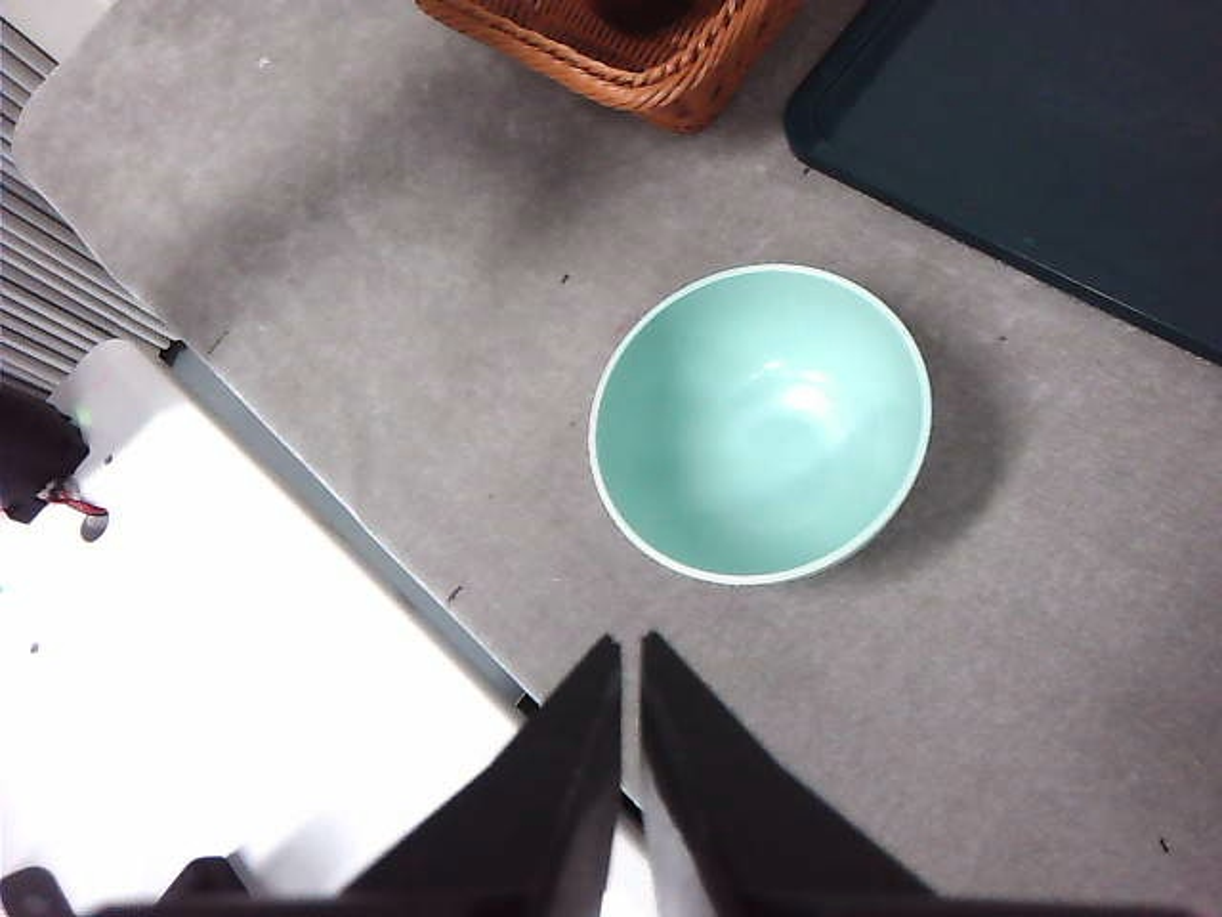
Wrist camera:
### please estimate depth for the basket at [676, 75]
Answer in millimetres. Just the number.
356

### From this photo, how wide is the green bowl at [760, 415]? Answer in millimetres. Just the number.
124

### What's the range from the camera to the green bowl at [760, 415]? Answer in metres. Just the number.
0.356

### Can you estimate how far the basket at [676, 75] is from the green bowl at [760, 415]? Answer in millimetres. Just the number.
144

